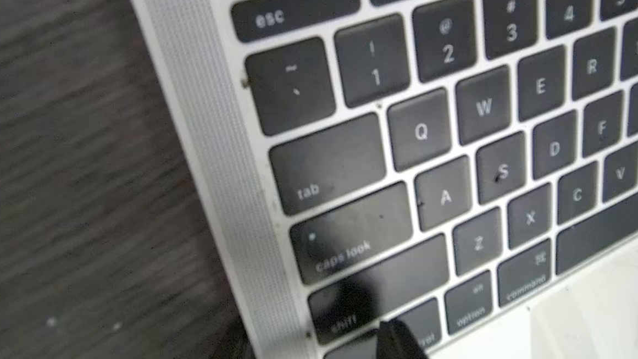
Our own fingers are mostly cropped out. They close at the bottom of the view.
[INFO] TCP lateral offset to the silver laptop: 4.2 centimeters right.
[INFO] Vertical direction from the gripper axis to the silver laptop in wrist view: Up.
